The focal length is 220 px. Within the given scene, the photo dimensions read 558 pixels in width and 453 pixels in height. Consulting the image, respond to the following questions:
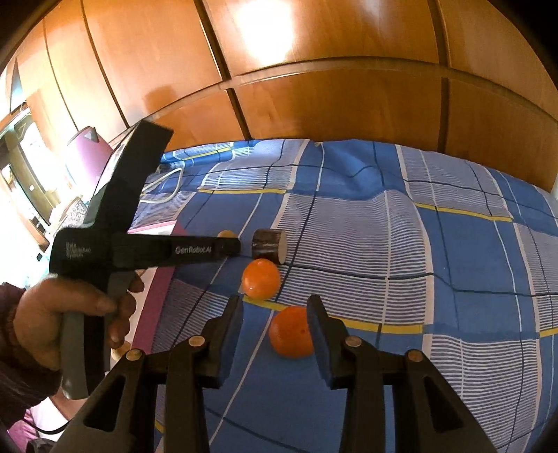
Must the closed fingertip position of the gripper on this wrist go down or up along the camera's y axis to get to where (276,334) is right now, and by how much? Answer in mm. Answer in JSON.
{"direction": "down", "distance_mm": 28}

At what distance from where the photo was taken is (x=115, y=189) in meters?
0.098

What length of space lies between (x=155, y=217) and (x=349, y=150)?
34.7 centimetres

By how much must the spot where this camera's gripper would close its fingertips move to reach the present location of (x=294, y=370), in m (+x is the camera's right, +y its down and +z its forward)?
(0.014, 0.060, 0.013)

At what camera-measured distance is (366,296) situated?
16.8 centimetres

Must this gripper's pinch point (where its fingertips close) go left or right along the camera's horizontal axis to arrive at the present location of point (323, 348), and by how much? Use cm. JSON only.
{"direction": "right", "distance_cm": 1.9}

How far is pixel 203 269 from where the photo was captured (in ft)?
0.772

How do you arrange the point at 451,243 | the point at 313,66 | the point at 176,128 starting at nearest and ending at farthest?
1. the point at 451,243
2. the point at 313,66
3. the point at 176,128

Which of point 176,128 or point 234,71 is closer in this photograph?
point 234,71

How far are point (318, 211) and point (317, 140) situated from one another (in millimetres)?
195

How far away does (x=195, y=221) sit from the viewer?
0.299 m

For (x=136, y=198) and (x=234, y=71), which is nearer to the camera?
(x=136, y=198)

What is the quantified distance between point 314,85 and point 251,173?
0.628 feet

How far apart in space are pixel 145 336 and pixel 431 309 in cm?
25.4

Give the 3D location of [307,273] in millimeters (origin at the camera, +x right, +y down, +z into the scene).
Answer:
(31, 28, 201)

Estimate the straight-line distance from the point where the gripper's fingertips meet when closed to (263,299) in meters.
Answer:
0.056

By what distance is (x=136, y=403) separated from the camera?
0.042 metres

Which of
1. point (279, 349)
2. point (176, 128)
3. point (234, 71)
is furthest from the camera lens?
point (176, 128)

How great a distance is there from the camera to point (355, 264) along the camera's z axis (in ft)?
0.631

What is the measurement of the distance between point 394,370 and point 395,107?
0.372 meters

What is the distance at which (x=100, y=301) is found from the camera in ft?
0.294

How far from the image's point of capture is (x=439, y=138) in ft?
0.859

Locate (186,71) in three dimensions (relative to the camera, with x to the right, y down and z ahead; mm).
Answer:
(-181, -354, 310)

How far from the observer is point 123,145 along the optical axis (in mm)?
102

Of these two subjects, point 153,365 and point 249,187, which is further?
point 249,187

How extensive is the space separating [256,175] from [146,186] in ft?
1.098

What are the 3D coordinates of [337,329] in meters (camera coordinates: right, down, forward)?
(0.027, 0.038, 0.086)
